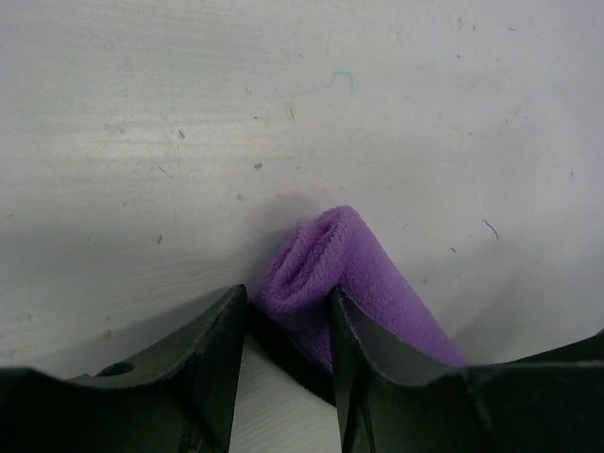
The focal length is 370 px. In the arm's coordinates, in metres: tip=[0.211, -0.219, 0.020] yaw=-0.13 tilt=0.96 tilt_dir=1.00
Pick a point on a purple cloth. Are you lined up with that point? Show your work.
Purple cloth: pixel (334, 250)
Going straight down, the gripper lands at: (287, 290)
Gap right in the picture: about 0.009 m
Gap up in the picture: about 0.016 m
Picture right, in the arm's axes = (cos(yaw), sin(yaw)) = (cos(-0.13), sin(-0.13)) = (0.992, -0.130)
Picture up, in the arm's axes = (-sin(yaw), cos(yaw)) = (0.130, 0.992)
Move = gap right * picture right + gap up * picture up = 0.009 * (0.992, -0.130) + 0.016 * (0.130, 0.992) = (0.011, 0.015) m
Goal = tip + move = (0.211, -0.219) + (0.011, 0.015) = (0.222, -0.204) m
Distance to move = sqrt(0.011^2 + 0.015^2) = 0.019 m
Lined up (within 0.02 m)? 0.019 < 0.02, so yes
